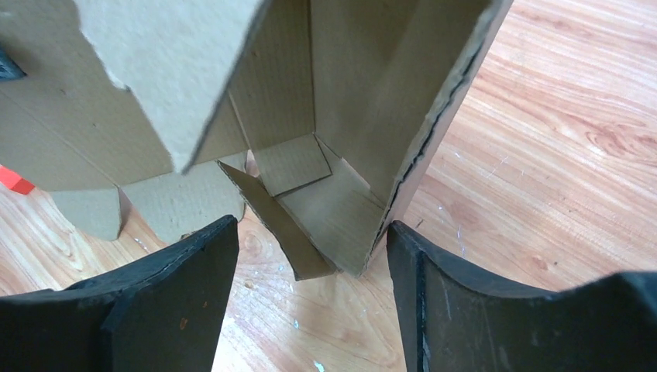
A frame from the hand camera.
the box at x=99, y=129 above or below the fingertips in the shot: above
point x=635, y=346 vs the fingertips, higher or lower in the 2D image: lower
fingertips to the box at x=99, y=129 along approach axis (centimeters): 5.2
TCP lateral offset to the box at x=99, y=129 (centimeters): left by 11.4
